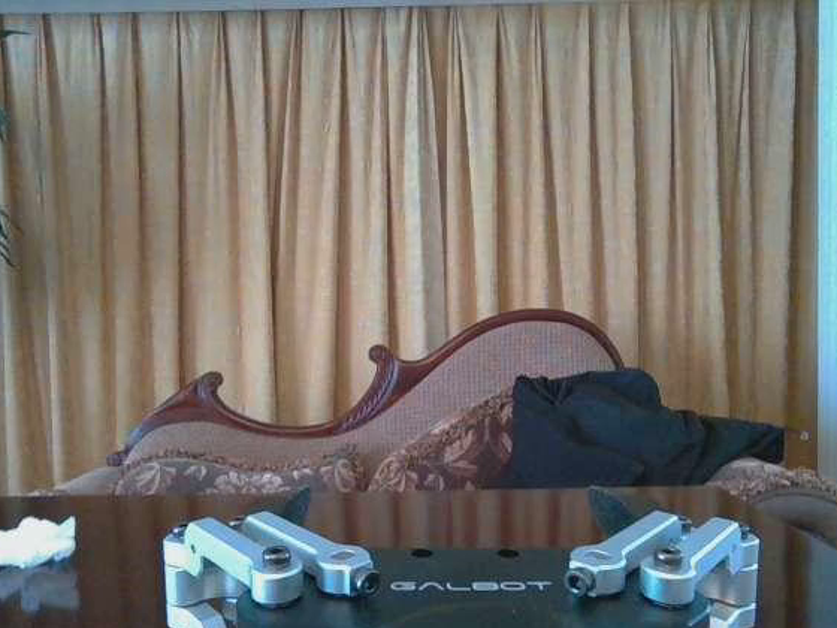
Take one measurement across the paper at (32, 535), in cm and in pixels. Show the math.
Actual size ≈ 4.1 cm
Edges: (32, 518), (32, 565)
Apparent size = 565 - 518 = 47 px
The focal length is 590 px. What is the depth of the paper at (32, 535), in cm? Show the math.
Distance from the camera = focal length × actual size / apparent size = 590 × 4.1 / 47 = 51.5 cm
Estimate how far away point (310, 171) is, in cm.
242.2
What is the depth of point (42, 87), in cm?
238.4
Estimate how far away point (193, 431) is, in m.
1.87
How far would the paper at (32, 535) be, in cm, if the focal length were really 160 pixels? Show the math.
Distance from the camera = focal length × actual size / apparent size = 160 × 4.1 / 47 = 14.0 cm
